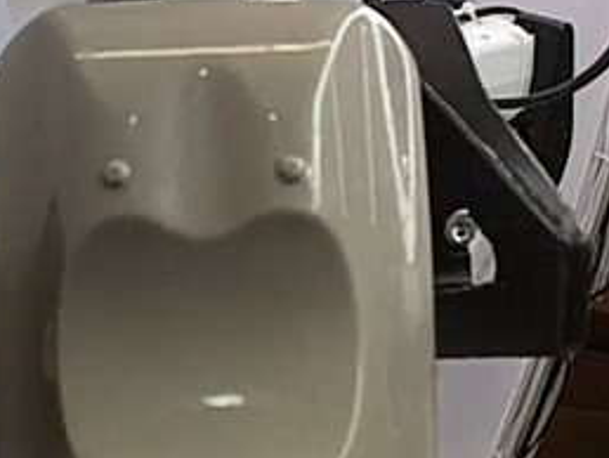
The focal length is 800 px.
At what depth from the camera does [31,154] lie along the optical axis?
79mm

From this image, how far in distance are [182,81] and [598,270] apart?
0.707m

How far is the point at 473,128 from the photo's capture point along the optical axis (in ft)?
0.367

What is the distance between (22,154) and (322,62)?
0.033 metres

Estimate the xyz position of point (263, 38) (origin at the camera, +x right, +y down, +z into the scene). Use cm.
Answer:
(-0.4, -2.0, 8.3)

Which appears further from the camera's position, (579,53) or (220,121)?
(579,53)

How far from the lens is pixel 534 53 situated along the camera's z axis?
444 millimetres

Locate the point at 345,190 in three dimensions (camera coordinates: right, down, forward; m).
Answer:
(0.004, -0.004, 0.080)

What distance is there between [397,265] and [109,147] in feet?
0.103

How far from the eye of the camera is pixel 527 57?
1.436 feet

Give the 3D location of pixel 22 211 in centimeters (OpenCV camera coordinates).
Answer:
(-2.9, -0.2, 7.8)

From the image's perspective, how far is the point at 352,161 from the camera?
82 millimetres

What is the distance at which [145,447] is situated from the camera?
0.239ft

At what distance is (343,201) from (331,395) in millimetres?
19

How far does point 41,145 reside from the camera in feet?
0.258

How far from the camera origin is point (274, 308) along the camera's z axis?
7.7 centimetres

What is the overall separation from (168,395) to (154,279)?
1.1 centimetres

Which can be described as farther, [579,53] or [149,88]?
[579,53]

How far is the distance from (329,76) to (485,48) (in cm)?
34.6

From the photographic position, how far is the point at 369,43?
0.086 metres
